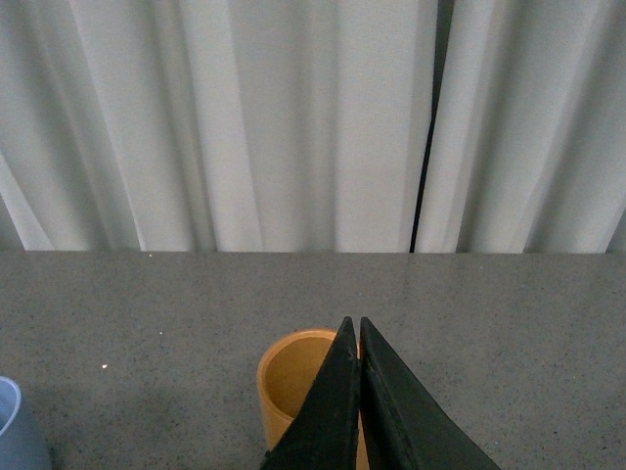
Distance, pixel <253, 169> to pixel <392, 353>? Give it in cm. No need to be exact. Return JSON.
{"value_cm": 49}
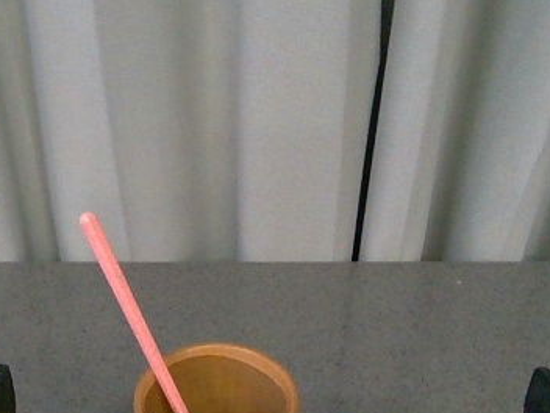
Distance, pixel <389, 222> to pixel <361, 36>? Give it in cm. No need to be exact. Return JSON.
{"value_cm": 20}
